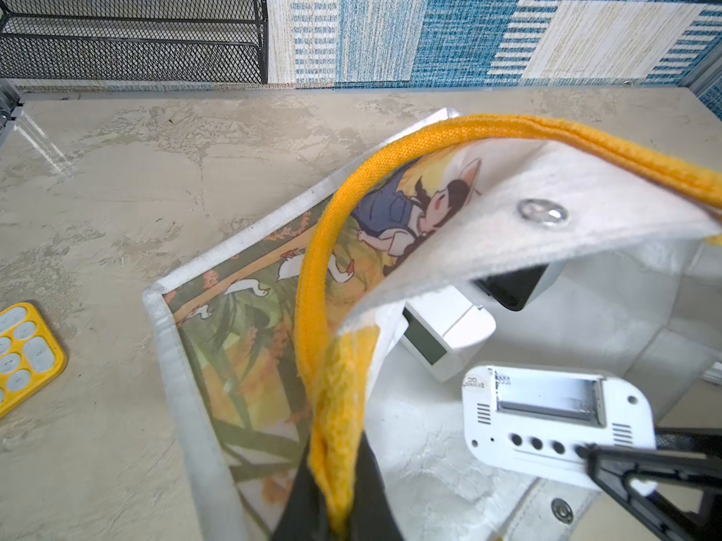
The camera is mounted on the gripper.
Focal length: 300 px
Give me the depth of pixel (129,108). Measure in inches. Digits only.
16.5

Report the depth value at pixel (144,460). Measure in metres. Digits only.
0.238

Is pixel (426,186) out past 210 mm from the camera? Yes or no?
no

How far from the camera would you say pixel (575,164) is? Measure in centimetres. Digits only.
8.8

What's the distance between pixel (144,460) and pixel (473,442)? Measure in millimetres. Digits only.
253

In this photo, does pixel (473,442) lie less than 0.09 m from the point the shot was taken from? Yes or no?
no

